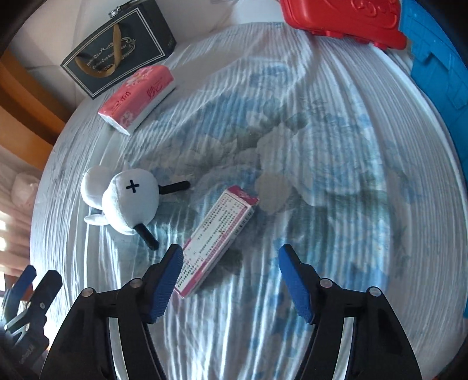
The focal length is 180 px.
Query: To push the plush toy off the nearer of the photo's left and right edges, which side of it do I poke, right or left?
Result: right
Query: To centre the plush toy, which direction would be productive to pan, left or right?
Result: left
